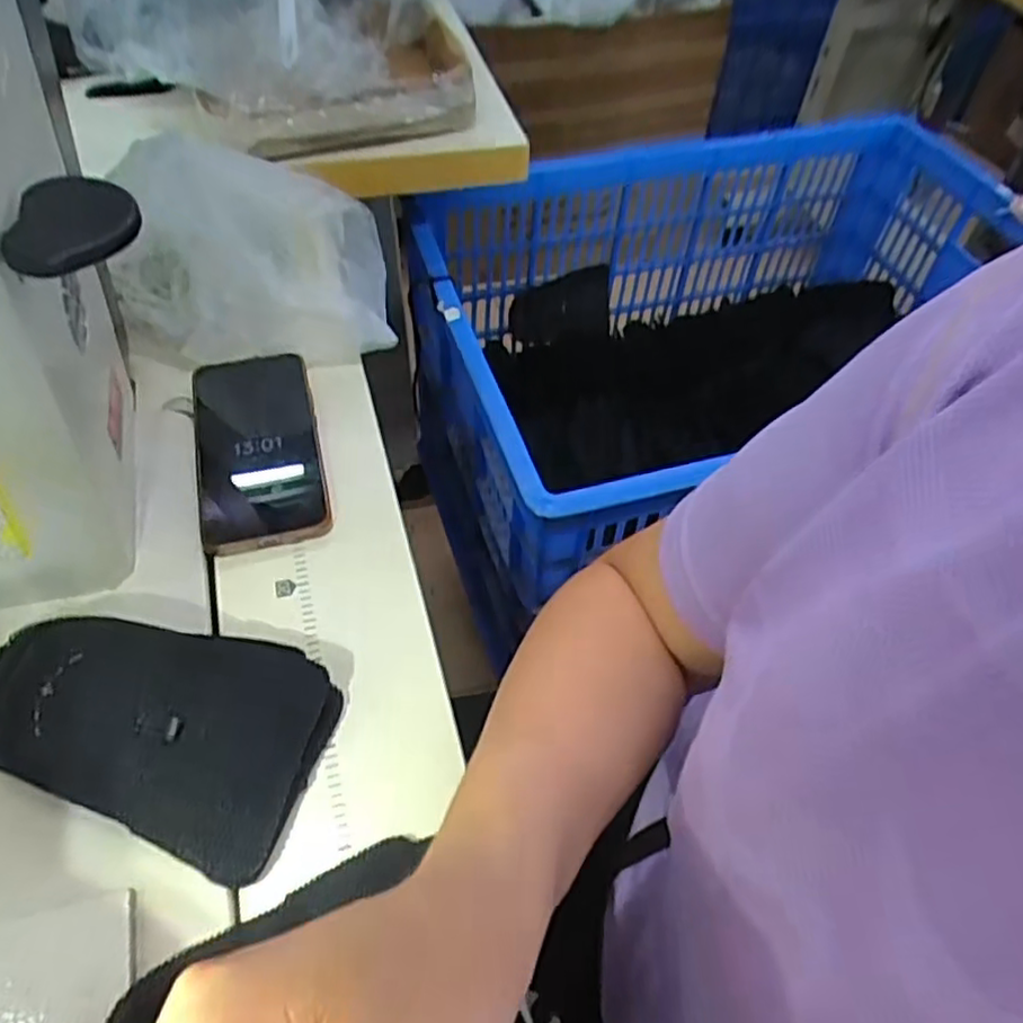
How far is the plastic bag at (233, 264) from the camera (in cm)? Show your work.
Endpoints: (110, 266), (385, 266)
True size ≈ 19.2 cm
Size in the image = 385 − 110 = 275 px
Focal length ≈ 750 px
Distance = focal length × true size ÷ size in the image = 750 × 19.2 ÷ 275 = 52.4 cm
